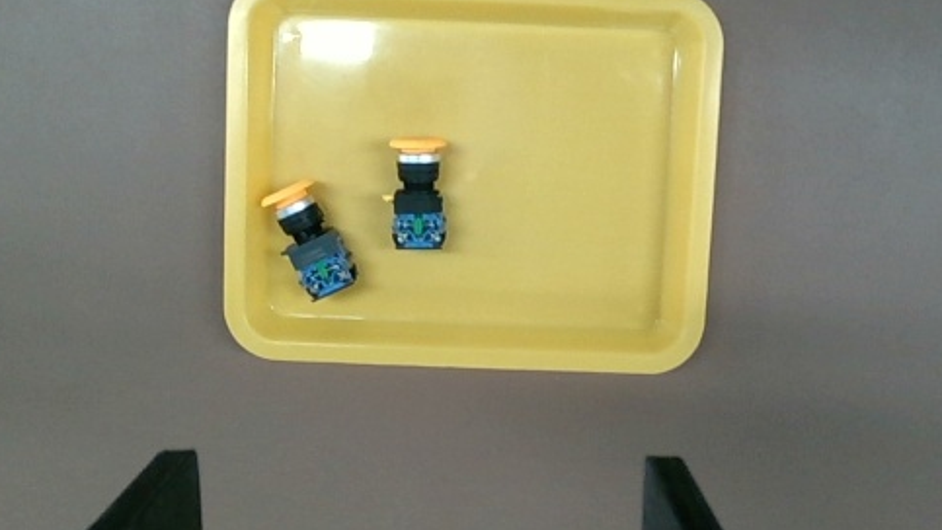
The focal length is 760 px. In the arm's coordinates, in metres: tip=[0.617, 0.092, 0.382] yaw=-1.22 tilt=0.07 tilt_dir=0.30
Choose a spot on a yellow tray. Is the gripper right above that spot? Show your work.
Yellow tray: pixel (570, 115)
Spot straight below the gripper: (457, 255)
Offset right in the image ≈ 0.082 m
Offset up in the image ≈ 0.100 m
Image right, in the arm's axes = (cos(yaw), sin(yaw)) = (cos(-1.22), sin(-1.22)) = (0.344, -0.939)
Image up, in the arm's axes = (-sin(yaw), cos(yaw)) = (0.939, 0.344)
Move = offset right × image right + offset up × image up = 0.082 × (0.344, -0.939) + 0.100 × (0.939, 0.344) = (0.122, -0.043) m
New position = tip + move = (0.617, 0.092) + (0.122, -0.043) = (0.739, 0.049) m
Distance to move = √(0.122² + (-0.043)²) = 0.129 m
Lined up (within 0.02 m)? 0.129 ≥ 0.02, so no
